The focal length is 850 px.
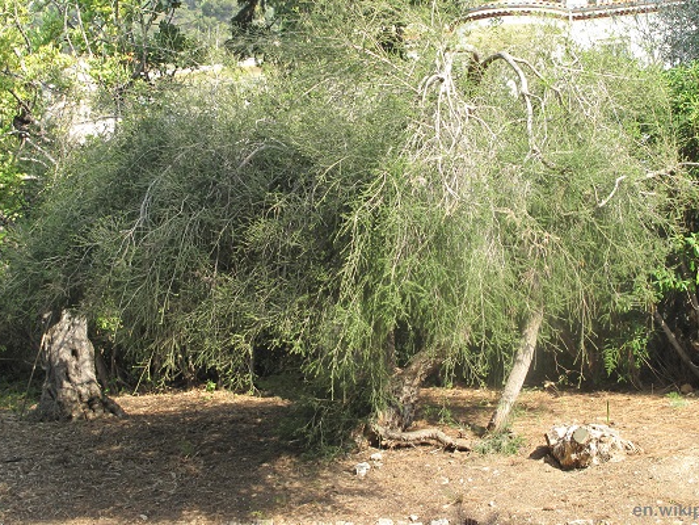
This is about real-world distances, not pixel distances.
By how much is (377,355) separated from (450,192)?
184 centimetres

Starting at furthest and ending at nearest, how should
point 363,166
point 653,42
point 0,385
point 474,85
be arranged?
point 0,385 → point 653,42 → point 474,85 → point 363,166

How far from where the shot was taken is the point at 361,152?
232 inches

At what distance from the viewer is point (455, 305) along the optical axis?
5667mm

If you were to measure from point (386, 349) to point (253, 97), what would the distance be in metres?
2.43

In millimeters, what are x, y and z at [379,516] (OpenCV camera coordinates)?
(224, 1884, 6293)

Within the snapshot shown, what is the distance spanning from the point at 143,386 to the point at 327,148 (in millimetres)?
7539

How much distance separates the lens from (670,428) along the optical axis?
7.61 metres

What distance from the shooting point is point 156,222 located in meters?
6.52

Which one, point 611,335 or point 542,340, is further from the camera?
point 611,335

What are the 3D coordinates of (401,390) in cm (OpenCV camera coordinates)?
(48, 116, 771)

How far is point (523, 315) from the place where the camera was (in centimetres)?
679

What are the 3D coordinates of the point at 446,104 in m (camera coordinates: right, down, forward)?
(0.66, -1.08, 5.79)

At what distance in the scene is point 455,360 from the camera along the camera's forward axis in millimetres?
6318

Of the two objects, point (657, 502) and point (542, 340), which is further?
point (542, 340)

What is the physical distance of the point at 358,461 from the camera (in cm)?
750

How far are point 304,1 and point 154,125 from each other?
1.99 metres

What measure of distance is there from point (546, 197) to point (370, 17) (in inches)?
86.7

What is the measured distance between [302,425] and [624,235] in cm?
330

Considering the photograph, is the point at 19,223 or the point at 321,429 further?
the point at 19,223

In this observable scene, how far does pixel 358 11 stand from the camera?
271 inches

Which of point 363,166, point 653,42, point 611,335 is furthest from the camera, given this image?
point 653,42

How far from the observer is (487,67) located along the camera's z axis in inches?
283
